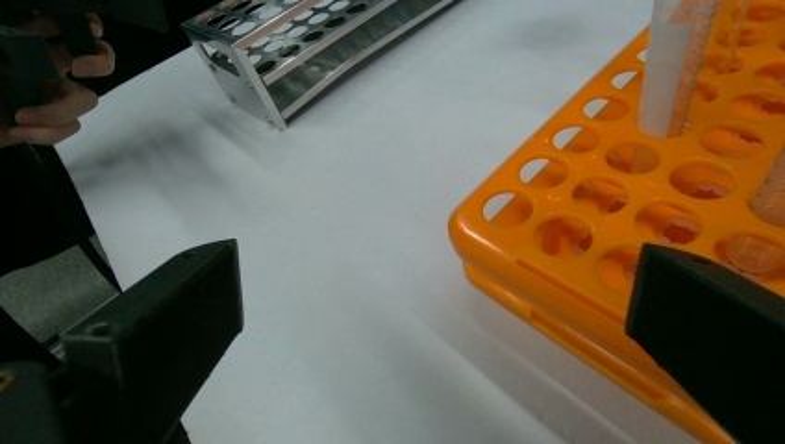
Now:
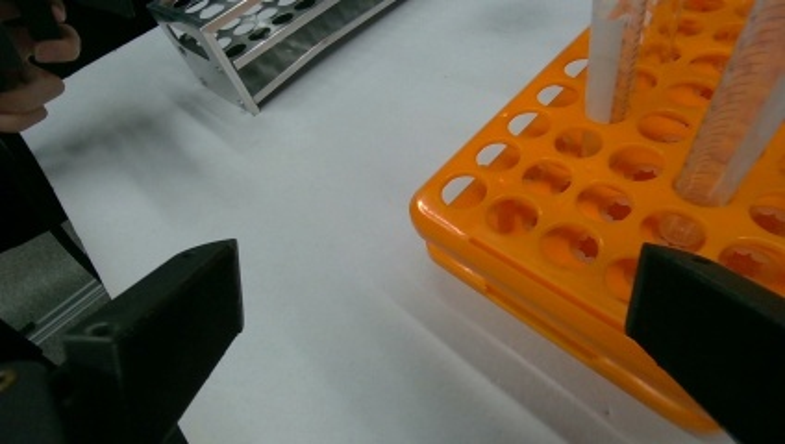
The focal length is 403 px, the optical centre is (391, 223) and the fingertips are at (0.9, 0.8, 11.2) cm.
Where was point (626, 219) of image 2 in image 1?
[694, 241]
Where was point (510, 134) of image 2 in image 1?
[555, 148]
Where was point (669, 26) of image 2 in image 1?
[728, 36]
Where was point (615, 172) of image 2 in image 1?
[679, 190]
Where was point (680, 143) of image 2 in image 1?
[753, 158]
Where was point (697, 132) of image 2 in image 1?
[782, 145]
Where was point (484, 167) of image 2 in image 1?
[526, 184]
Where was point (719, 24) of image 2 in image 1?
[781, 34]
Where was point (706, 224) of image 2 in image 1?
out of view
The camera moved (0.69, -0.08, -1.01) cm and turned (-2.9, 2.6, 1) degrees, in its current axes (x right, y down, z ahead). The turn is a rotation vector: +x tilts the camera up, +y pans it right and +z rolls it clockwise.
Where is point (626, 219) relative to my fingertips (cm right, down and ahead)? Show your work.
In image 1: (694, 241)
Lens distortion: small
With the camera's turn undone = (694, 241) rotated by (2.9, -2.6, -1) degrees = (666, 215)
Shift in x = 666 - 626 = 40 px
Pixels from centre = 666 - 391 = 275 px
Depth = (focal length · move right - pixels from centre · move ahead) / shift = (403 · 0.69 - 275 · (-1.01)) / 40 = (278.07 - (-277.75)) / 40 = 555.82 / 40 = 13.9 cm
Right of the camera = (x - centre x) · depth / focal length = (626 - 391) · 13.9 / 403 = 8.1 cm
Down from the camera = (y - centre y) · depth / focal length = (219 - 223) · 13.9 / 403 = -0.1 cm
From the fingertips = (right, down, depth) - fingertips = (8.1, -0.1, 13.9) - (0.9, 0.8, 11.2) = (7.2, -0.9, 2.7) cm
Between the fingers? no
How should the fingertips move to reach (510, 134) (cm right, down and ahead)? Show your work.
In image 1: (555, 148)
Lens distortion: small
With the camera's turn undone = (555, 148) rotated by (2.9, -2.6, -1) degrees = (534, 125)
Shift in x = 534 - 510 = 24 px
Pixels from centre = 534 - 391 = 143 px
Depth = (focal length · move right - pixels from centre · move ahead) / shift = (403 · 0.69 - 143 · (-1.01)) / 24 = (278.07 - (-144.43)) / 24 = 422.5 / 24 = 17.6 cm
Right of the camera = (x - centre x) · depth / focal length = (510 - 391) · 17.6 / 403 = 5.2 cm
Down from the camera = (y - centre y) · depth / focal length = (134 - 223) · 17.6 / 403 = -3.9 cm
From the fingertips = (right, down, depth) - fingertips = (5.2, -3.9, 17.6) - (0.9, 0.8, 11.2) = (4.3, -4.7, 6.4) cm
Between the fingers? no
